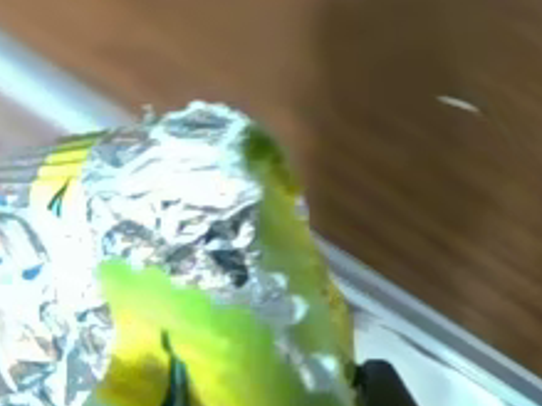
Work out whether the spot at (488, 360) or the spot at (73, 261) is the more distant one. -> The spot at (488, 360).
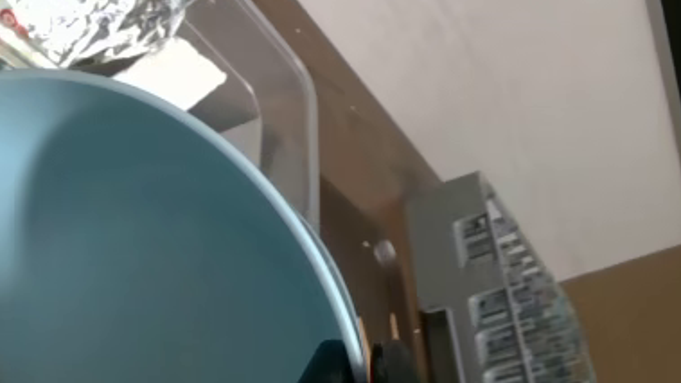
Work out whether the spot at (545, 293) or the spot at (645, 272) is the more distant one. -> The spot at (645, 272).
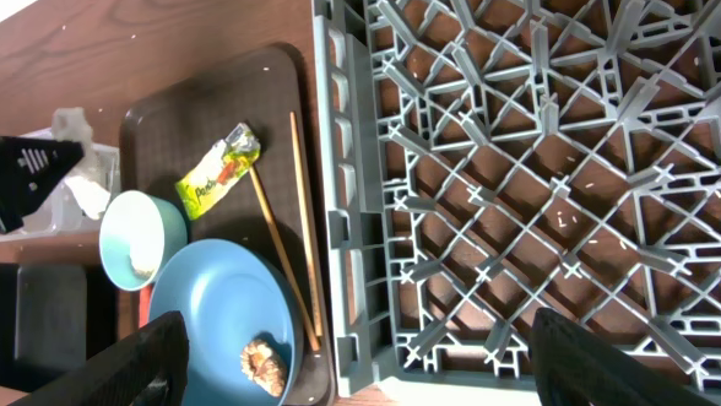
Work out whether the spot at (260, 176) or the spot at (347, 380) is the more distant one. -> The spot at (260, 176).
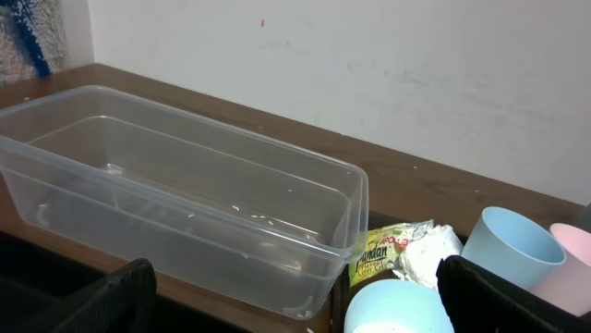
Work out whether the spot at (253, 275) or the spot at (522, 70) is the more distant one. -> The spot at (522, 70).
